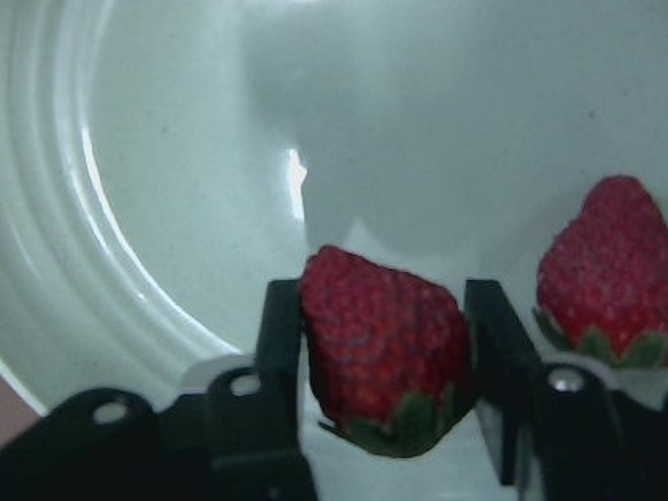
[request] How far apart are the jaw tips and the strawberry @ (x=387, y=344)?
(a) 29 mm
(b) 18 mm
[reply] a
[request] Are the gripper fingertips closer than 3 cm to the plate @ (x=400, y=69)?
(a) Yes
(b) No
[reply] b
